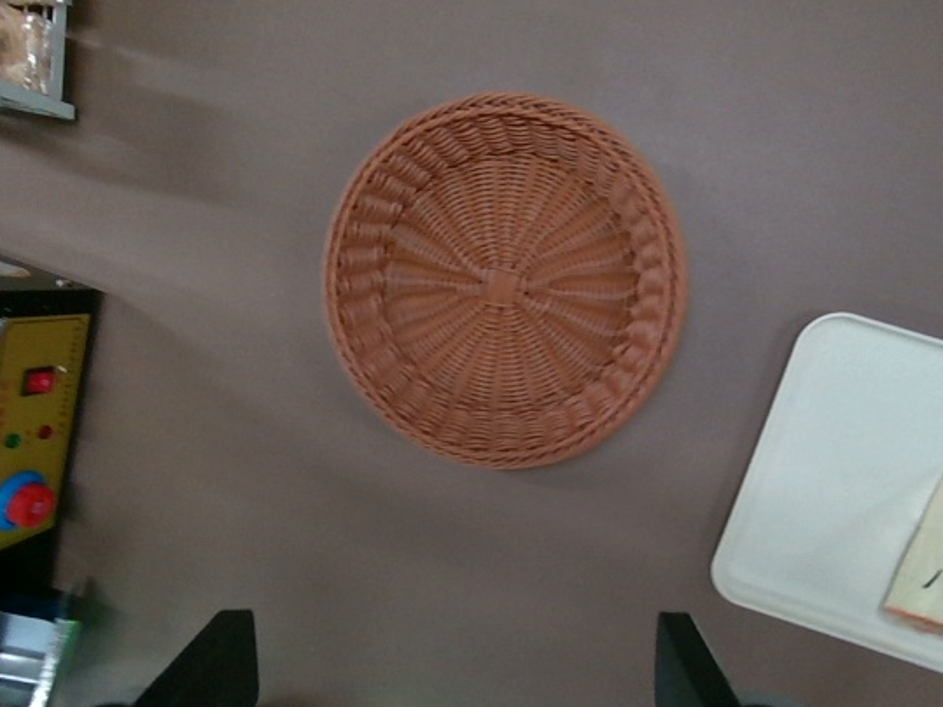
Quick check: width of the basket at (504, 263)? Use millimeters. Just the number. 288
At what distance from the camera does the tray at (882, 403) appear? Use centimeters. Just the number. 55.6
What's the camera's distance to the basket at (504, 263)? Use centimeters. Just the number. 57.2
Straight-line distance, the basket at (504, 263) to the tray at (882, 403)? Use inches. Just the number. 13.1
